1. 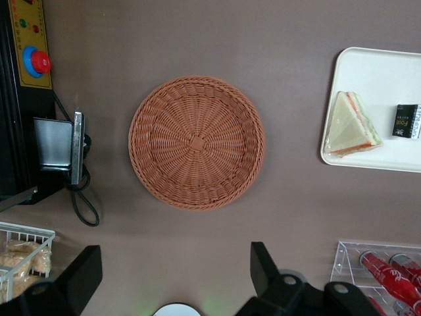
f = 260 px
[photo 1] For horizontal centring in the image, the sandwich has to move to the left.
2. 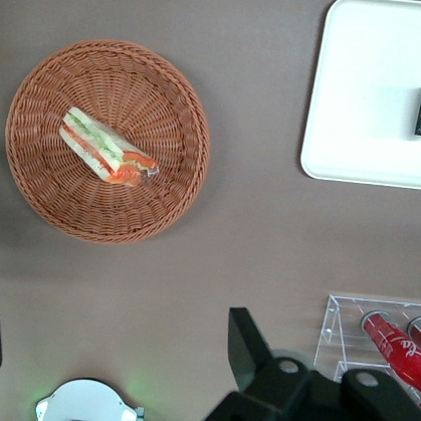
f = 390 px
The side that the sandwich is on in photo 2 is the left.
